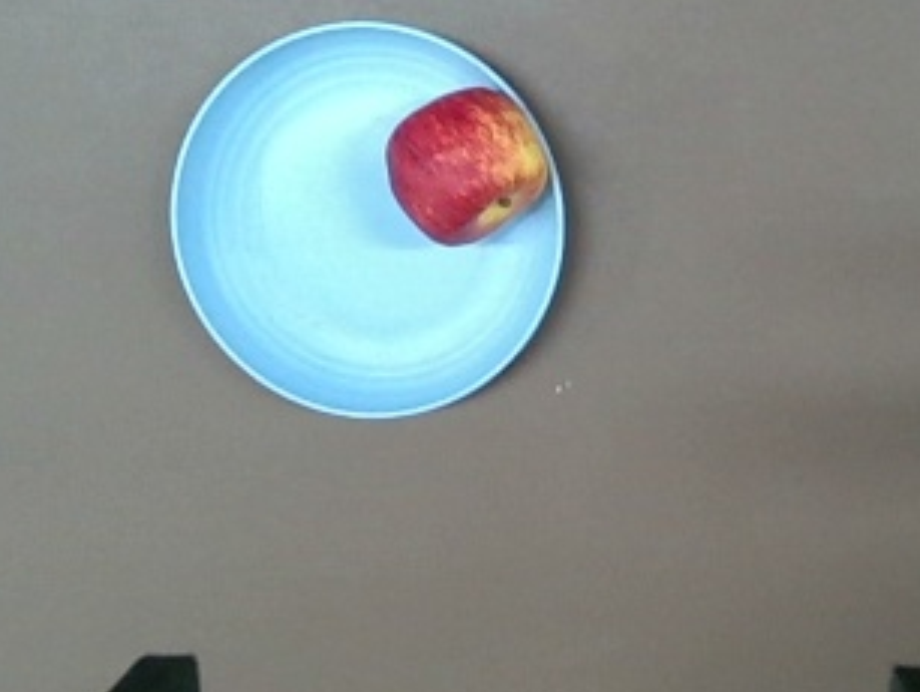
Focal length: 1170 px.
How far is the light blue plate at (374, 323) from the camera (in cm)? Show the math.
True size ≈ 19.7 cm
Opposite edges: (272, 43), (456, 398)
Size in the image = √((456 − 272)² + (398 − 43)²) = 400 px
Distance = focal length × true size ÷ size in the image = 1170 × 19.7 ÷ 400 = 57.6 cm
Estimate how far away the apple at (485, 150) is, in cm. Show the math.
True size ≈ 7.2 cm
Opposite edges: (400, 205), (531, 121)
Size in the image = √((531 − 400)² + (205 − 121)²) = 156 px
Distance = focal length × true size ÷ size in the image = 1170 × 7.2 ÷ 156 = 54.0 cm
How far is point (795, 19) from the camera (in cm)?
57.7
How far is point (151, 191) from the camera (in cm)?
60.2
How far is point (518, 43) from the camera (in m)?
0.584
